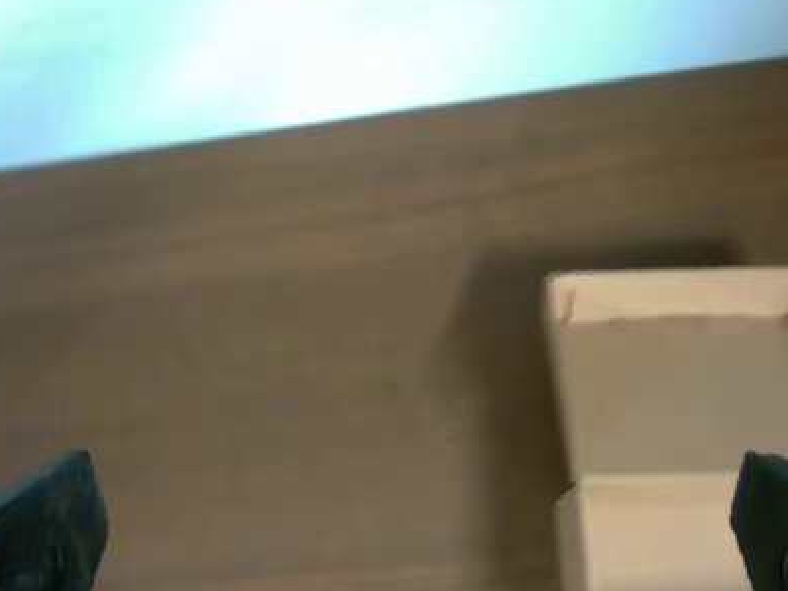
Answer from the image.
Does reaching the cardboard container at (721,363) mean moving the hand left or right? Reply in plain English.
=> right
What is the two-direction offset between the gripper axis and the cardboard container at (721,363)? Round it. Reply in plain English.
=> Go 0.22m to the right and 0.21m down.
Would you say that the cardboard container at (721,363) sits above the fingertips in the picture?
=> Yes.
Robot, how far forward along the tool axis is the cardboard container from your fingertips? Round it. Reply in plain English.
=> I'd say 0.33m.
